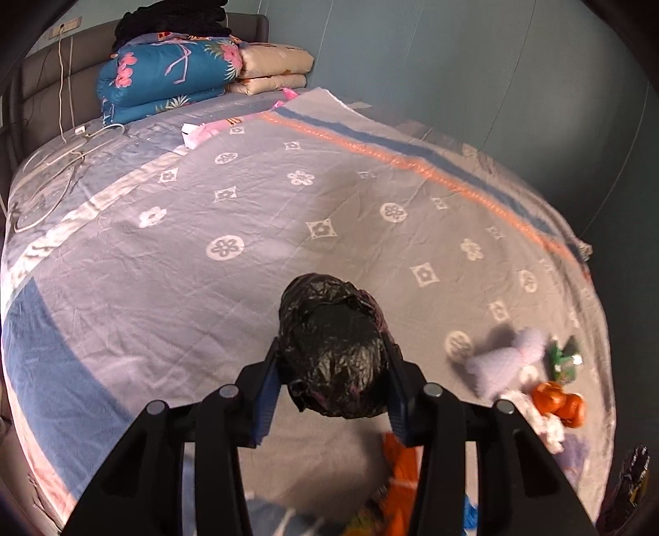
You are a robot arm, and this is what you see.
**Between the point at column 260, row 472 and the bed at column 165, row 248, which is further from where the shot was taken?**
The bed at column 165, row 248 is more distant.

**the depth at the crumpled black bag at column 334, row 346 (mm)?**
It's 84 mm away.

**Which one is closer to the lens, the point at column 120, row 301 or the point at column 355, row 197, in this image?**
The point at column 120, row 301 is the nearer one.

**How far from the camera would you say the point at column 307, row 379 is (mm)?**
About 84 mm.

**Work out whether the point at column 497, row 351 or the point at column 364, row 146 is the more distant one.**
It would be the point at column 364, row 146.

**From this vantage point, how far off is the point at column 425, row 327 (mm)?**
Approximately 280 mm.

